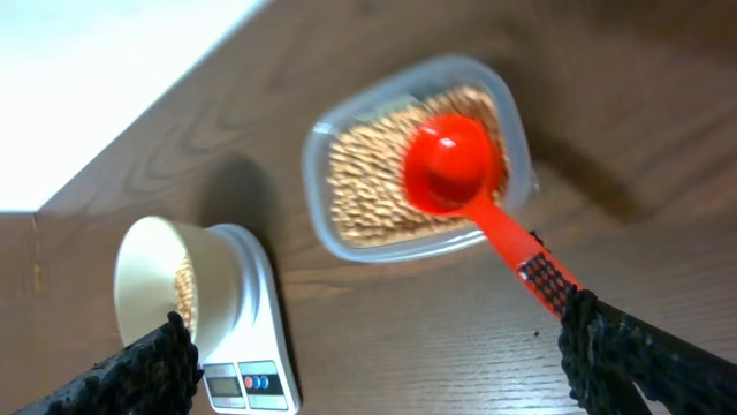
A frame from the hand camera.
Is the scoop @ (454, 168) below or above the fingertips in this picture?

above

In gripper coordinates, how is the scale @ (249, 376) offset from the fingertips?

13.2 centimeters to the left; 27.9 centimeters down; 23.0 centimeters forward

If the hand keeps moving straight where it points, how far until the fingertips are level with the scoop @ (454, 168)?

approx. 17.3 centimeters

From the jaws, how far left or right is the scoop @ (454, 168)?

6.0 centimeters to the right

